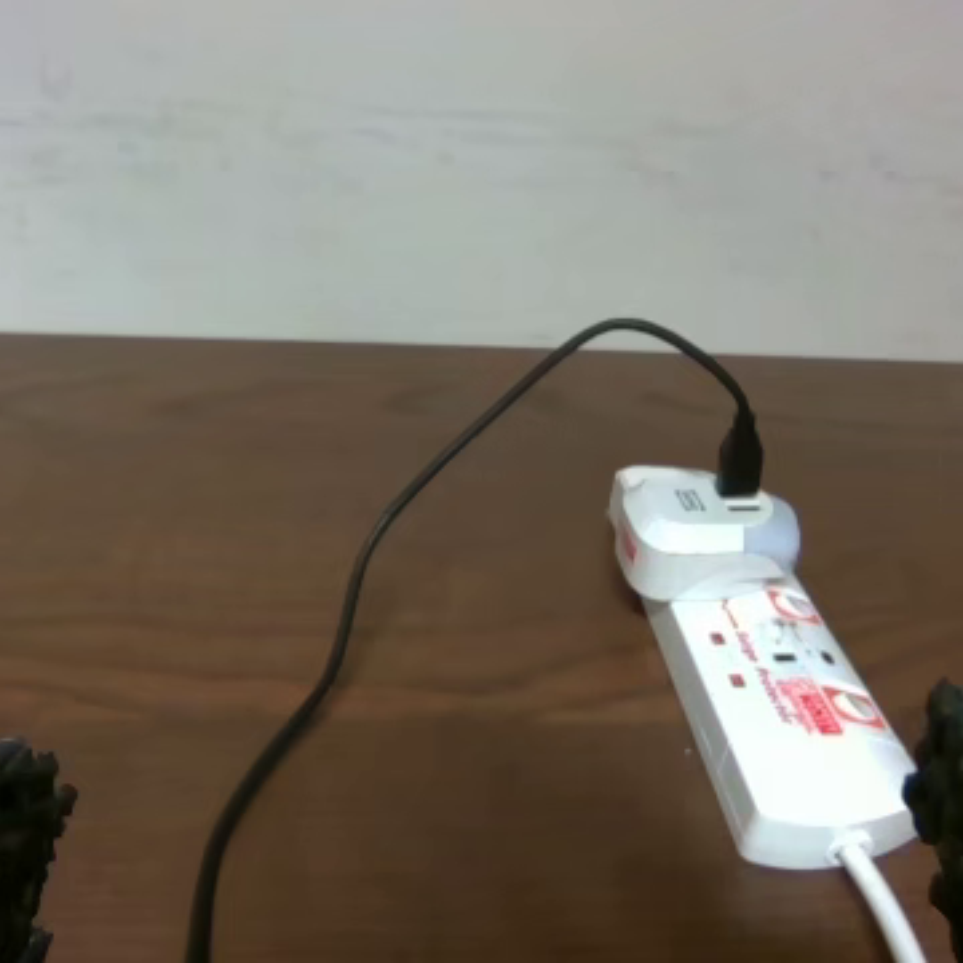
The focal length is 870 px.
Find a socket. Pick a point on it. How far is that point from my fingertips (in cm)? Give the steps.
Where the fingertips would meet: pixel (450, 796), depth ≈ 9.5 cm
Socket: pixel (766, 680), depth ≈ 30.7 cm
Ahead = object depth − fingertip depth = 30.7 − 9.5 = 21.2 cm
Right of the fingertips ≈ 11.2 cm
Down from the fingertips ≈ 3.7 cm
Total distance = √(ahead² + right² + down²) = √(21.2² + 11.2² + 3.7²) = 24.3 cm
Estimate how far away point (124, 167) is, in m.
0.550
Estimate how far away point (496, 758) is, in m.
0.306
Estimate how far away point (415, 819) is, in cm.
28.2
